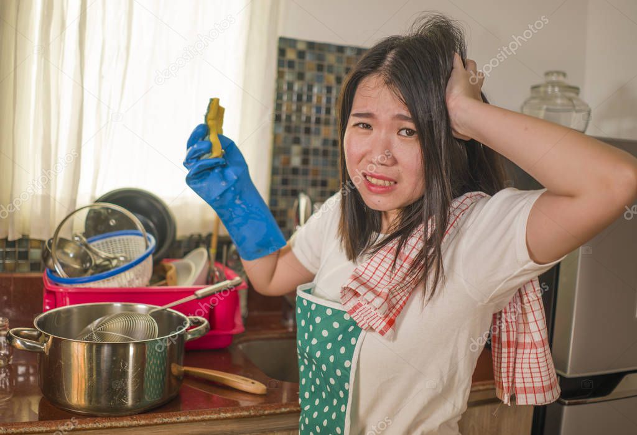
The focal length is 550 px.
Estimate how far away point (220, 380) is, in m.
1.093
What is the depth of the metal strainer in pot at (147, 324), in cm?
103.8
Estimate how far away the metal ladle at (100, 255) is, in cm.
130.2
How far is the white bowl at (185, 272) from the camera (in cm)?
144.2
